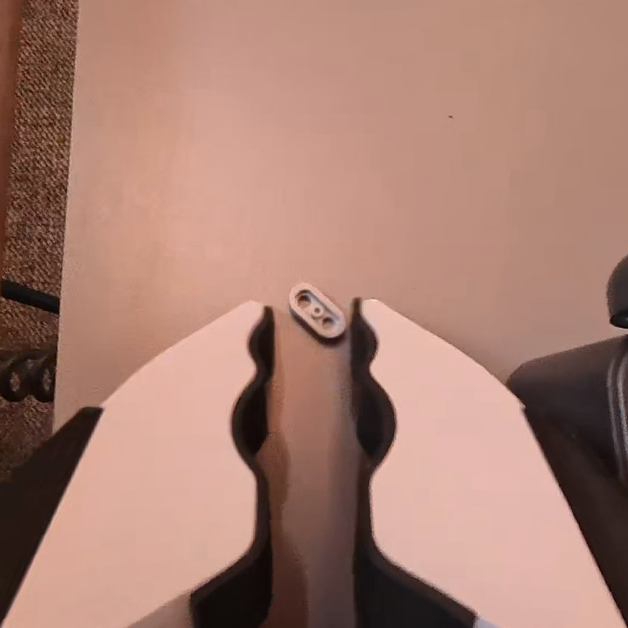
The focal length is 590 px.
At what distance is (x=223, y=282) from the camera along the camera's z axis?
0.15 metres

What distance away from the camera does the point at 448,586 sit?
66 millimetres

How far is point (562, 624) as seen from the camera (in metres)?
0.06

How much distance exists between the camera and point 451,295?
15.4 centimetres

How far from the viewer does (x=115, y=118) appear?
0.15 meters

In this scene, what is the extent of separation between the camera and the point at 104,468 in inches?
3.24
